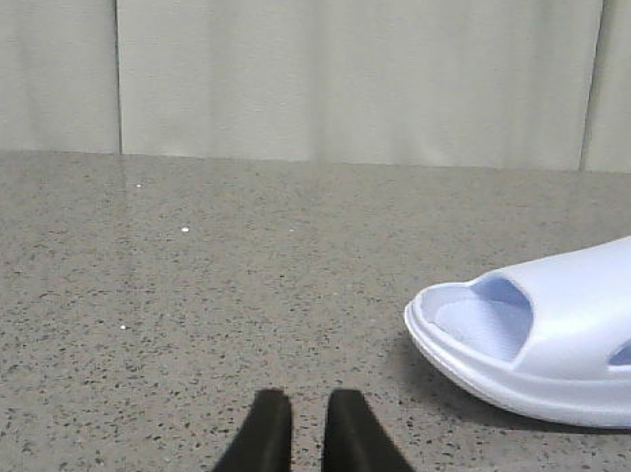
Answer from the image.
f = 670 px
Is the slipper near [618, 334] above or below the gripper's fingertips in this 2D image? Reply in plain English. The slipper near [618, 334] appears above the gripper's fingertips in the 2D image.
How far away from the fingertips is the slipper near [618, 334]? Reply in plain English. The slipper near [618, 334] sits 188 mm from the gripper's fingertips.
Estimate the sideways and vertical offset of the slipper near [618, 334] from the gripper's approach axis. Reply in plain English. To center the slipper near [618, 334] on the tool axis, the gripper moves 122 mm to the right and 52 mm down.
